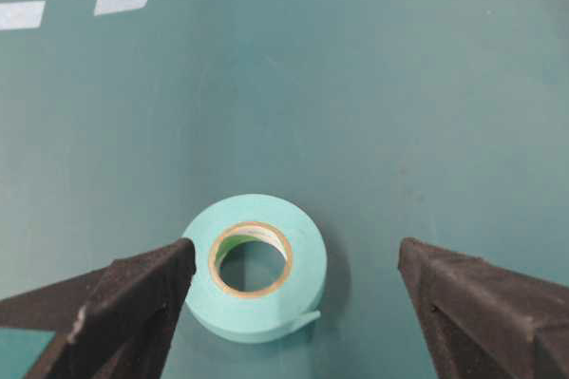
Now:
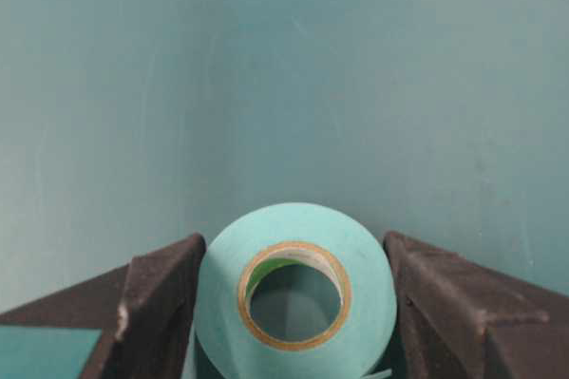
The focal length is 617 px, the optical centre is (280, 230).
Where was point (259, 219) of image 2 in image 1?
[227, 204]
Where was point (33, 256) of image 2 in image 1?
[54, 233]
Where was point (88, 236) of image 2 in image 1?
[97, 219]
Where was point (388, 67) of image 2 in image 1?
[329, 97]
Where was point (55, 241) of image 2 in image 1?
[71, 222]
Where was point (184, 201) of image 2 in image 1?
[171, 194]
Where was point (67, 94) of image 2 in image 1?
[81, 112]
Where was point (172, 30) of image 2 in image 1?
[164, 65]
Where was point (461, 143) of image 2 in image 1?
[381, 154]
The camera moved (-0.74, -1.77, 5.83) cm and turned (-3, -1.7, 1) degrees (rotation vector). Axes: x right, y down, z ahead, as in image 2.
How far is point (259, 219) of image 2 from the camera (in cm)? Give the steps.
Same point in image 1: (227, 204)
Lens distortion: small
Corrected for the turn = (227, 204) rotated by (3, 1.7, -1) degrees = (245, 172)
Disparity in y = 172 − 219 = -47 px
Pixels from centre = 172 − 230 = -58 px
Depth = (focal length × move down − pixels from centre × move ahead) ÷ disparity = (617 × (-1.77) − (-58) × 5.83) ÷ (-47) = (-1092.09 − (-338.14)) ÷ (-47) = -753.95 ÷ (-47) = 16.0 cm
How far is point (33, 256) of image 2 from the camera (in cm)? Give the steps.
Same point in image 1: (54, 233)
Lens distortion: small
Corrected for the turn = (54, 233) rotated by (3, 1.7, -1) degrees = (74, 205)
Disparity in y = 205 − 256 = -51 px
Pixels from centre = 205 − 230 = -25 px
Depth = (focal length × move down − pixels from centre × move ahead) ÷ disparity = (617 × (-1.77) − (-25) × 5.83) ÷ (-51) = (-1092.09 − (-145.75)) ÷ (-51) = -946.34 ÷ (-51) = 18.6 cm
